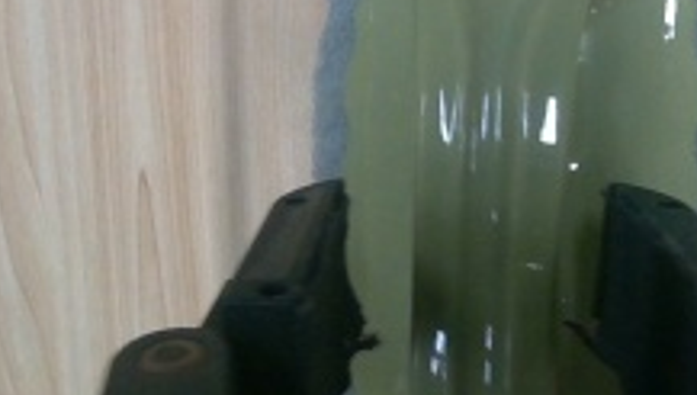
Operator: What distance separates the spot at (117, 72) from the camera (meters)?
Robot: 0.221
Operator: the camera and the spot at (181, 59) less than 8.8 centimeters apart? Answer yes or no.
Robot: No.
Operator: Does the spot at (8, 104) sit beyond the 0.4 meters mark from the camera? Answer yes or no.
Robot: No.
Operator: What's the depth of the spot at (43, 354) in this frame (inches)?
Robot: 10.2
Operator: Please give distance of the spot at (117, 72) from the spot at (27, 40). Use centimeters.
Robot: 4.0
